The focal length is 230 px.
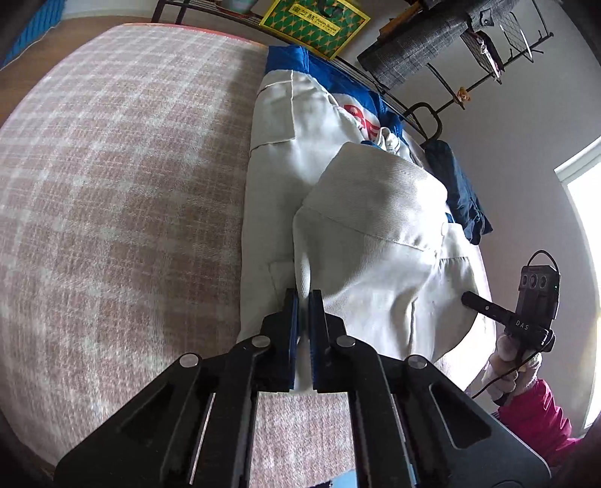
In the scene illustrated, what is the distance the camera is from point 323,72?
38.4cm

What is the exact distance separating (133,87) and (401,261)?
1.079 ft

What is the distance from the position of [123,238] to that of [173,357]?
0.299ft

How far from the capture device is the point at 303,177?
0.191 meters

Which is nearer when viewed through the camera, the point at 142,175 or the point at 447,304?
the point at 142,175

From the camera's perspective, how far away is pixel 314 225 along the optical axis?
0.482ft

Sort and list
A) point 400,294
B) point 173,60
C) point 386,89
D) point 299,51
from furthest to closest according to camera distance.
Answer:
point 386,89, point 299,51, point 173,60, point 400,294

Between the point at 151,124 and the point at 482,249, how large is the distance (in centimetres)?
154.0

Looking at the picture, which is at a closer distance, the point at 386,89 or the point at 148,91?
the point at 148,91

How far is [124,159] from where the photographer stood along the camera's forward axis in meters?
0.151

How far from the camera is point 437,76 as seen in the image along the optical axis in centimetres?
80.5

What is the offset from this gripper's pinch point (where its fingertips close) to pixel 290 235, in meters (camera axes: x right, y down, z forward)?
(-0.007, -0.037, 0.036)

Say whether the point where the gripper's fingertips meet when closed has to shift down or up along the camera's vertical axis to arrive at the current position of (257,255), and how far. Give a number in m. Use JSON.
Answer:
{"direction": "up", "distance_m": 0.024}

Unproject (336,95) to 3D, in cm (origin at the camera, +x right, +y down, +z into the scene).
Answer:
(6.4, -25.6, 35.5)

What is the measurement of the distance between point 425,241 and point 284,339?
0.354 ft

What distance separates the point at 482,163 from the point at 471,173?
0.383 ft

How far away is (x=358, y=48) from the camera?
1.015m

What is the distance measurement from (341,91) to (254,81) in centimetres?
17.2

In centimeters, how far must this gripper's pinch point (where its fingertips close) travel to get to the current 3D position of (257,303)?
3.0

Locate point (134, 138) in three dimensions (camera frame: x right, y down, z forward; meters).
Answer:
(-0.156, -0.094, 0.162)

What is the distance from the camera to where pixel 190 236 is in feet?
0.529

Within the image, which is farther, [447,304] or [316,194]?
[447,304]

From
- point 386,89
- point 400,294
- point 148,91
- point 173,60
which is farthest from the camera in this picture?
point 386,89

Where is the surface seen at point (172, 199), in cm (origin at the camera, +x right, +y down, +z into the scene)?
(-10.2, -3.1, 16.4)

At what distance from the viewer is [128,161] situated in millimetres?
153

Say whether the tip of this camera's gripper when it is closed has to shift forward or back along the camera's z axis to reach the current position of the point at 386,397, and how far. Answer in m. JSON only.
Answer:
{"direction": "back", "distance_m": 0.082}

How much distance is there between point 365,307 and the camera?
0.141 m
